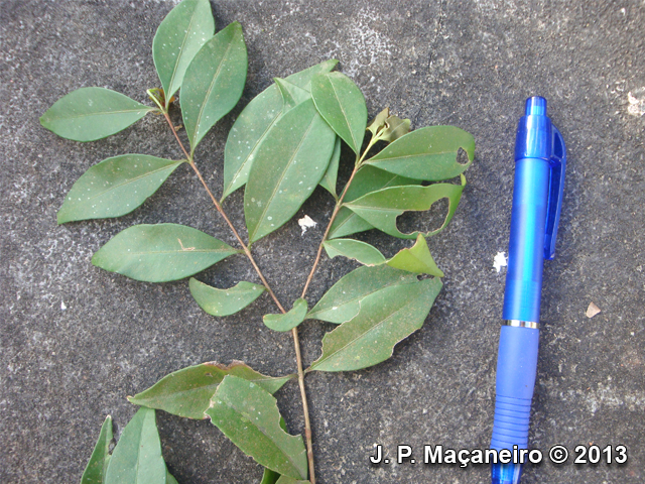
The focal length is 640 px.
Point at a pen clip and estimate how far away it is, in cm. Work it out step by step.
Pixel: (554, 193)
Edge pixels: (549, 259), (556, 128)
Apparent size = √((556 − 549)² + (259 − 128)²) = 131 px
Physical size ≈ 4.5 cm
Distance from the camera = focal length × physical size / apparent size = 640 × 4.5 / 131 = 22.0 cm
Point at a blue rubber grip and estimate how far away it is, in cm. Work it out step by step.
Pixel: (514, 386)
Edge pixels: (508, 449), (520, 328)
Apparent size = √((520 − 508)² + (449 − 328)²) = 122 px
Physical size ≈ 4.0 cm
Distance from the camera = focal length × physical size / apparent size = 640 × 4.0 / 122 = 21.0 cm
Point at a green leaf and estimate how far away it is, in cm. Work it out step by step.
Pixel: (199, 387)
Edge pixels: (130, 401), (293, 375)
Apparent size = √((293 − 130)² + (401 − 375)²) = 165 px
Physical size ≈ 5.5 cm
Distance from the camera = focal length × physical size / apparent size = 640 × 5.5 / 165 = 21.3 cm
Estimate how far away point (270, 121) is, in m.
0.222
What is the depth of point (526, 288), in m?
0.216
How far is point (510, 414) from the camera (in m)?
0.214
